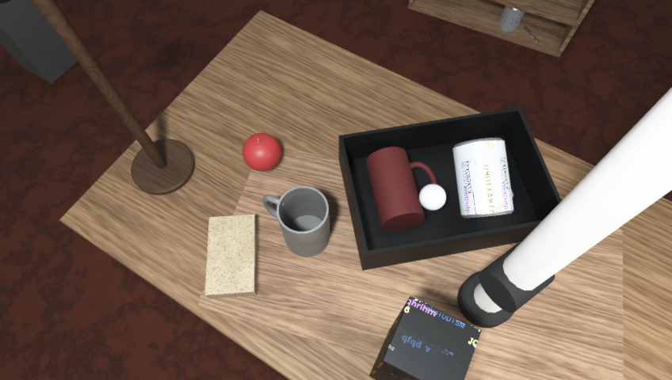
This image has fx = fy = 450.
So how far away from us is the ball at (432, 197) in this picture (cm)?
65.9 centimeters
How far back from the lens is the spot at pixel (441, 180) (cm)?
75.5 centimeters
Could you estimate how much farther the mug at (396, 188) is from the camera than the box at (425, 346) (cm)?
23.7 centimeters
the depth at the spot at pixel (454, 226) (cm)?
71.9 centimeters
Estimate depth: the spot at pixel (138, 138). (in cm)
67.5 centimeters
Relative to the camera, is the spot at pixel (396, 235) nearer than the spot at pixel (198, 17)?
yes
